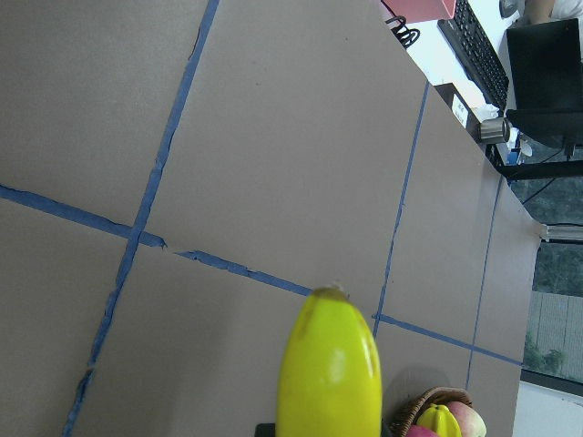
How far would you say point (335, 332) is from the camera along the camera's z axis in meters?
0.242

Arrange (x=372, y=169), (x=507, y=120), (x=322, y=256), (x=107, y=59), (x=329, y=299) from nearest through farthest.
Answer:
1. (x=329, y=299)
2. (x=107, y=59)
3. (x=322, y=256)
4. (x=372, y=169)
5. (x=507, y=120)

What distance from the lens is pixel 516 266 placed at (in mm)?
1108

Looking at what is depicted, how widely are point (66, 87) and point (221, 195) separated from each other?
0.516 feet

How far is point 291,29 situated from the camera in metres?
0.468

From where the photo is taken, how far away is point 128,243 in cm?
34.1

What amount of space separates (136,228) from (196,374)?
0.149 meters

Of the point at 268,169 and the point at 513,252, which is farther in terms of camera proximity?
the point at 513,252

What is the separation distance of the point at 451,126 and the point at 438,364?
0.440m

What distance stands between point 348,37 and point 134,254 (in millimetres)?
386

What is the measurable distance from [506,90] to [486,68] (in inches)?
7.36

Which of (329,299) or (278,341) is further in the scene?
(278,341)

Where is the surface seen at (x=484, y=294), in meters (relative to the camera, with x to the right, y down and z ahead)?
(0.425, 0.163, 0.938)

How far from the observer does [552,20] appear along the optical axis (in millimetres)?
1282

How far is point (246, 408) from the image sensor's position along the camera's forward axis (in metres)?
0.439

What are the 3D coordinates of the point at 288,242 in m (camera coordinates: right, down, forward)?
(-0.004, 0.024, 0.476)

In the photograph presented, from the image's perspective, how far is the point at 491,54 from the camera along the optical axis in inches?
45.91

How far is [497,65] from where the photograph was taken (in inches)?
47.48

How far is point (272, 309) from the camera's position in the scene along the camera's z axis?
462mm

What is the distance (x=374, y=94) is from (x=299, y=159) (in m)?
0.188

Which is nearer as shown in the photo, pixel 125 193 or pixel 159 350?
pixel 125 193

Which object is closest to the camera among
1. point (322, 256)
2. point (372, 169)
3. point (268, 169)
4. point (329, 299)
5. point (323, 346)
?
point (323, 346)

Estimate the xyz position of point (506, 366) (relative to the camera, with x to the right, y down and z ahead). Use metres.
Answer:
(0.550, 0.373, 1.082)
